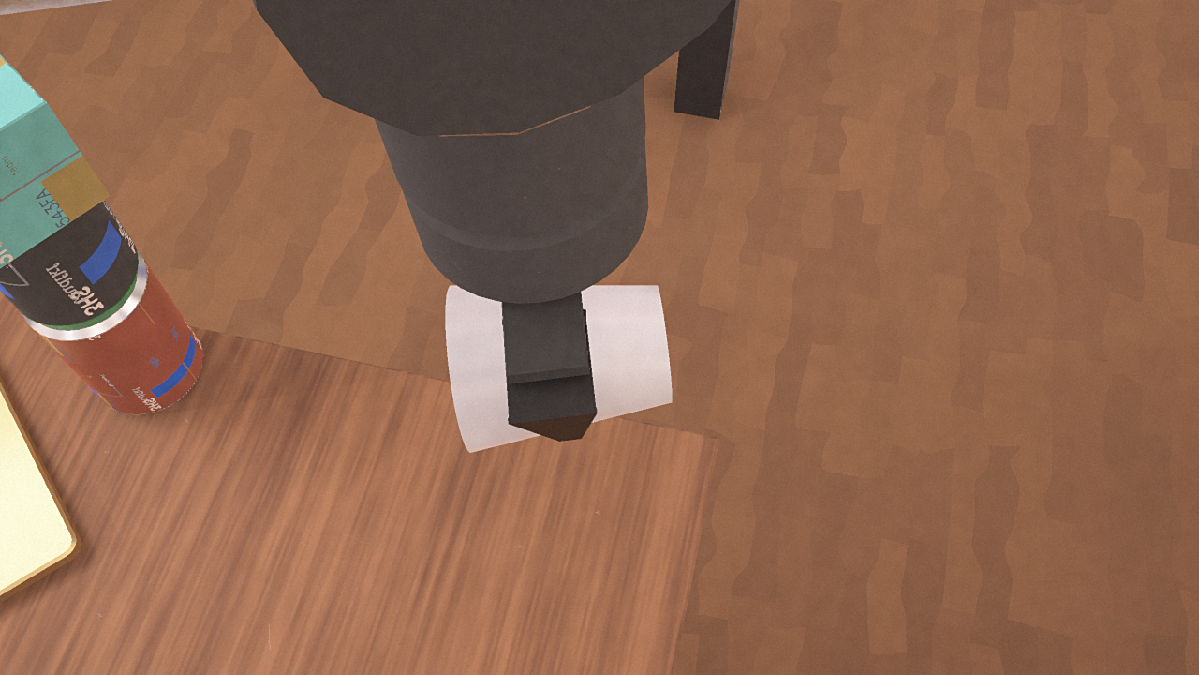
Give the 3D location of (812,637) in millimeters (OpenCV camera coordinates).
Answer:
(258, 363, 1273)

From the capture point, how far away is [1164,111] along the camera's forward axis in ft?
5.49

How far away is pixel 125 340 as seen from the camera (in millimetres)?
629

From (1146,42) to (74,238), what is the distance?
5.685 feet

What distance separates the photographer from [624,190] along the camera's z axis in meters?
0.29

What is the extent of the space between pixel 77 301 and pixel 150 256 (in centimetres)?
103.0

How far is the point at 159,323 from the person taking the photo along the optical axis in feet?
2.13

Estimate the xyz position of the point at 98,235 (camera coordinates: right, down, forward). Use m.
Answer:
(-0.275, -0.056, 0.577)

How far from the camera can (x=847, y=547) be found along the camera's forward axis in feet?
4.36

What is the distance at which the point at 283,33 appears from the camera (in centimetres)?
17.1

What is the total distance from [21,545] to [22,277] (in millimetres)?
188

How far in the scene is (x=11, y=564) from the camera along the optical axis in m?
0.64

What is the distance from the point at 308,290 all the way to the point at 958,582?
0.96 metres

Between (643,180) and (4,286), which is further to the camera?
(4,286)

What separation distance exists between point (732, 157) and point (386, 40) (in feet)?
4.88

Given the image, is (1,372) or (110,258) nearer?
(110,258)

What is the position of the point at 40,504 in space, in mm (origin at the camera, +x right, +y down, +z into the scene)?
(-350, 105, 659)

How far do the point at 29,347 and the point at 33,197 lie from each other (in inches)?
11.30

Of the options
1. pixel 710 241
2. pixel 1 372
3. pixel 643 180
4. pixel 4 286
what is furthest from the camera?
pixel 710 241

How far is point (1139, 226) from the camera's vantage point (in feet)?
5.13

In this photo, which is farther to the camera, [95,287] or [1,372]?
[1,372]

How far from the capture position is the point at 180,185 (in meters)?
1.61

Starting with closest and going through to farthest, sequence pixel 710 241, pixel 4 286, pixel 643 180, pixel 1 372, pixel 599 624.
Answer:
pixel 643 180 → pixel 4 286 → pixel 599 624 → pixel 1 372 → pixel 710 241
